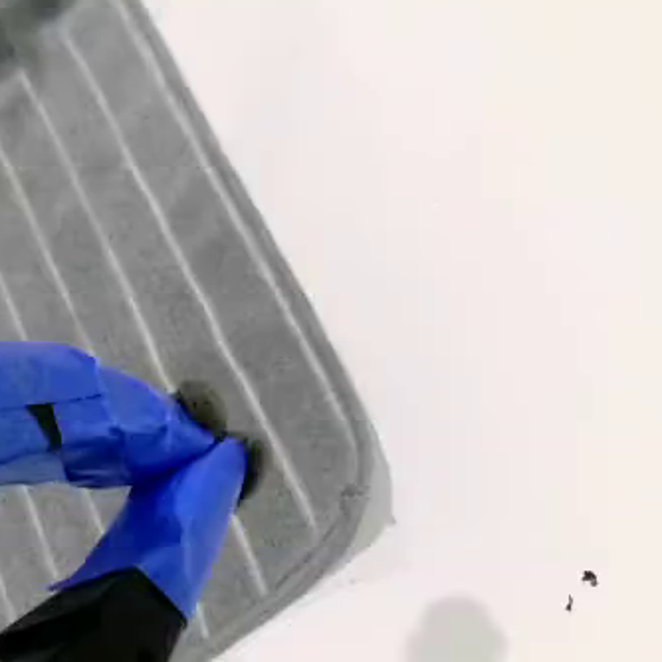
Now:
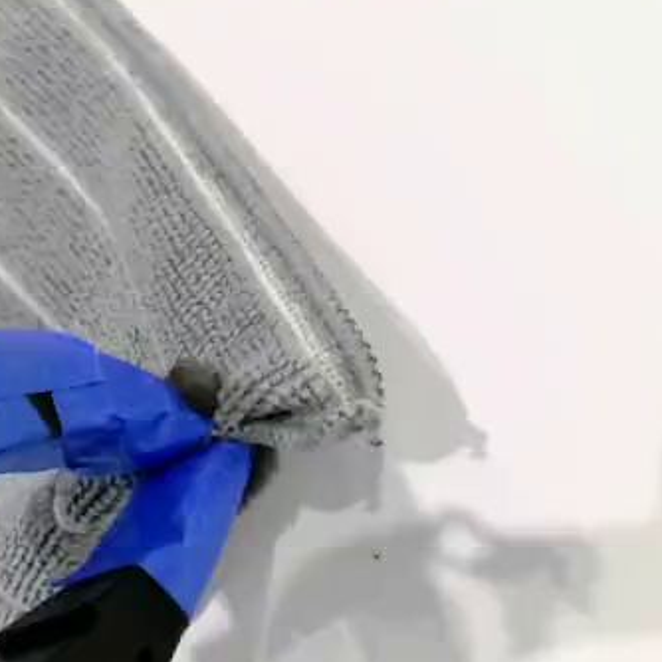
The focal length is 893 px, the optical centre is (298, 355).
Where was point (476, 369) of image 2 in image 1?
[448, 507]
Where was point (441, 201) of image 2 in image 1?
[451, 400]
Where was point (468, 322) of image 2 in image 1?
[450, 476]
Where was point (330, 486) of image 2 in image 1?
[335, 565]
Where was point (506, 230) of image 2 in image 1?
[485, 427]
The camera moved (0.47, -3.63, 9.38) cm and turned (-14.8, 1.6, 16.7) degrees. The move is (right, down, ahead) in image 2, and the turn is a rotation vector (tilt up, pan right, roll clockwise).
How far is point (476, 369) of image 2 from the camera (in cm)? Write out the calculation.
Same point in image 1: (448, 507)
Lens distortion: small
With the camera's turn undone = (448, 507) rotated by (14.8, -1.6, -16.7) degrees = (426, 232)
Shift in y = 232 - 369 = -137 px
Pixels from centre = 232 - 355 = -123 px
Depth = (focal length * move down - pixels from centre * move ahead) / shift = (893 * (-3.63) - (-123) * 9.38) / (-137) = (-3241.59 - (-1153.74)) / (-137) = -2087.85 / (-137) = 15.2 cm
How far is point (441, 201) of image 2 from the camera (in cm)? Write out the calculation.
Same point in image 1: (451, 400)
Lens distortion: small
With the camera's turn undone = (451, 400) rotated by (14.8, -1.6, -16.7) degrees = (402, 126)
Shift in y = 126 - 201 = -75 px
Pixels from centre = 126 - 355 = -229 px
Depth = (focal length * move down - pixels from centre * move ahead) / shift = (893 * (-3.63) - (-229) * 9.38) / (-75) = (-3241.59 - (-2148.02)) / (-75) = -1093.57 / (-75) = 14.6 cm
